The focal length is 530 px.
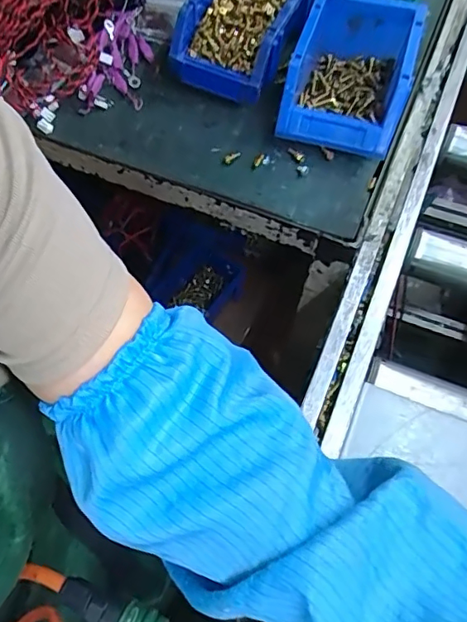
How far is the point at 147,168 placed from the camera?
50.9 centimetres

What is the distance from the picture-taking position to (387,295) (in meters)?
0.51

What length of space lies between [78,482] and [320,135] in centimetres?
38.9

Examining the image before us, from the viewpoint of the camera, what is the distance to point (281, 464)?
25.4 cm

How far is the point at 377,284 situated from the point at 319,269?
6.0 centimetres

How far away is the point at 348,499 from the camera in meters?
0.26

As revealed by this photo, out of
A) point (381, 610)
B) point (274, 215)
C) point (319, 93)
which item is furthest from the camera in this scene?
point (319, 93)

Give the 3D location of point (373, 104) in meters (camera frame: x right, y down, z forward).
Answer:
(0.138, -0.205, 0.532)

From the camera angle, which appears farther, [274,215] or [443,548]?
[274,215]

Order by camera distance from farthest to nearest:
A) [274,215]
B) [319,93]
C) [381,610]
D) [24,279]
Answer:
1. [319,93]
2. [274,215]
3. [381,610]
4. [24,279]

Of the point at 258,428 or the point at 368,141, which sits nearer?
the point at 258,428

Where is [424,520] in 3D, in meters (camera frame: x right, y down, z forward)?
(0.089, 0.098, 0.256)

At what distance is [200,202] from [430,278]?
24.4 centimetres

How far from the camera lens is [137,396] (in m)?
0.23

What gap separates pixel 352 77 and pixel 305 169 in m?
0.12

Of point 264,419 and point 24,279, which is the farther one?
point 264,419

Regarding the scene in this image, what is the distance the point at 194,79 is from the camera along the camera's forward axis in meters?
0.55

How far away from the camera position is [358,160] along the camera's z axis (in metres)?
0.52

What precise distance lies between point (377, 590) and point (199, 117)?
45.5cm

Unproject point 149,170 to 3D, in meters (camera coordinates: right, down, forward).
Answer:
(-0.082, -0.137, 0.509)

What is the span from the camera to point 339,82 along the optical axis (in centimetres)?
55.0

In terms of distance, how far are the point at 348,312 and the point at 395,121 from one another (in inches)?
7.26

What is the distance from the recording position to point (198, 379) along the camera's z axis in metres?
0.25
